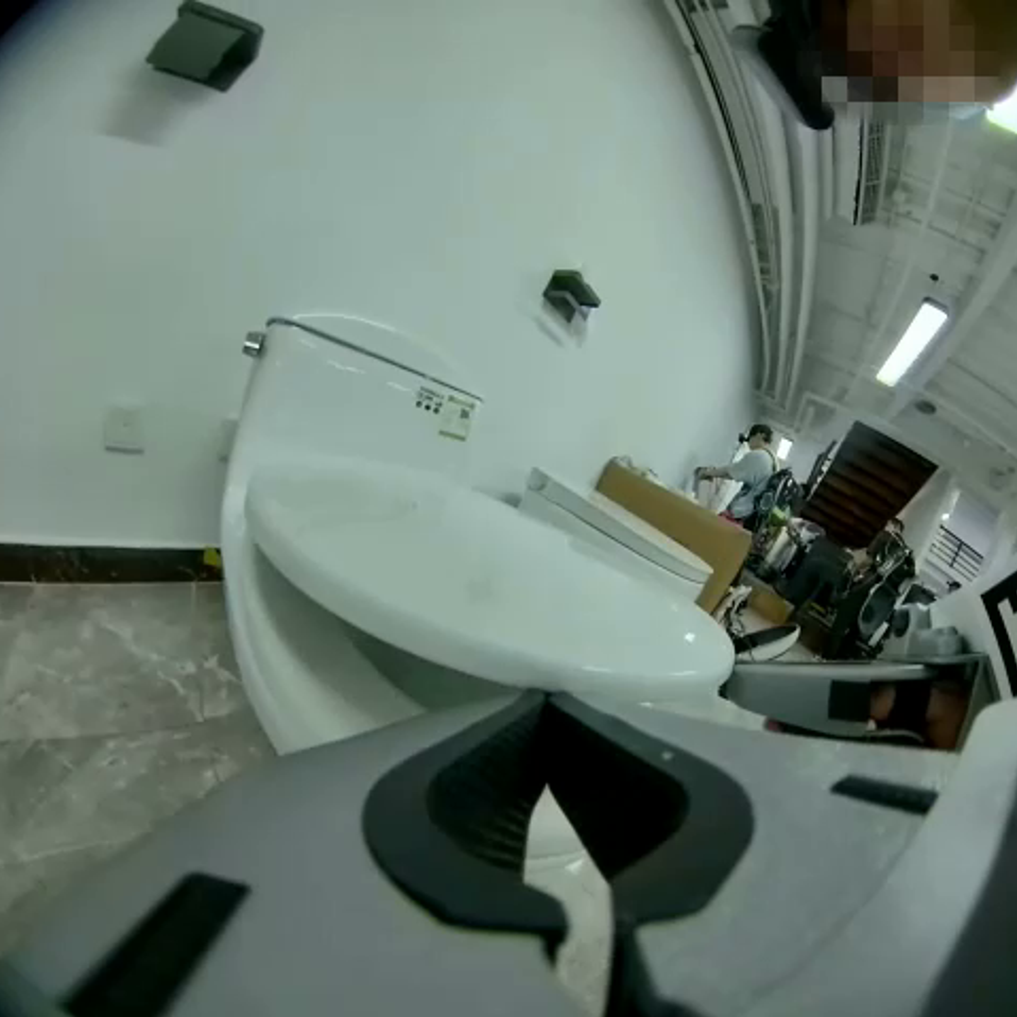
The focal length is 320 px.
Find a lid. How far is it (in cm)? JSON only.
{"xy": [593, 508], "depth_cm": 93.7}
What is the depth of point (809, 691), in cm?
11.0
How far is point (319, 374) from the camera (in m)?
0.350
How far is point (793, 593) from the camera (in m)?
3.105
